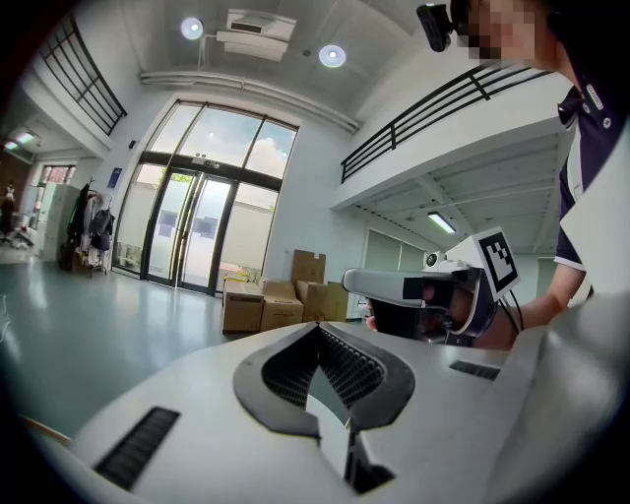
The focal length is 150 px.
Query: Is it the case that pixel (376,255) is closer to the camera than pixel (307,252)?
Result: No
Query: How much distance separates the camera from pixel (317,292) in meters?
Result: 2.31 m from the camera.
Query: Say the depth of pixel (211,333). Use meters.
Result: It's 1.35 m away.
